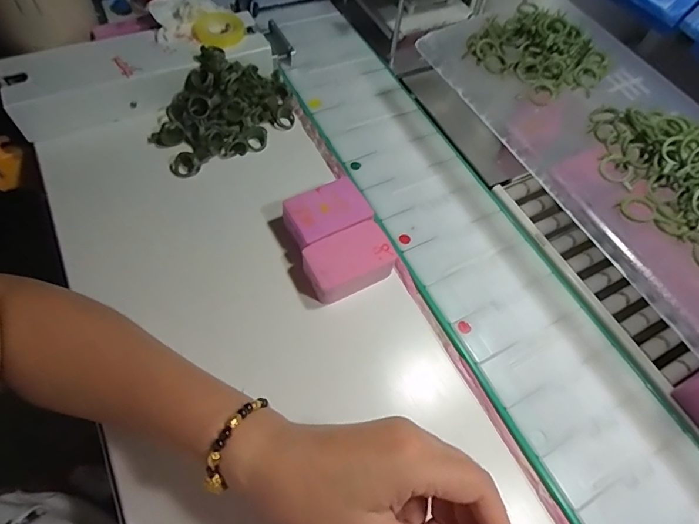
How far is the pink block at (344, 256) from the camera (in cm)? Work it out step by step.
Edges: (308, 279), (389, 240)
Physical span ≈ 7.6 cm
Span in the image = sqrt((389 - 308)^2 + (279 - 240)^2) = 90 px
Focal length ≈ 440 px
Distance from the camera = focal length * physical span / span in the image = 440 * 7.6 / 90 = 37.2 cm
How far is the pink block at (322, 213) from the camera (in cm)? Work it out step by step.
Edges: (287, 228), (362, 194)
Physical span ≈ 7.3 cm
Span in the image = sqrt((362 - 287)^2 + (228 - 194)^2) = 82 px
Distance from the camera = focal length * physical span / span in the image = 440 * 7.3 / 82 = 39.2 cm
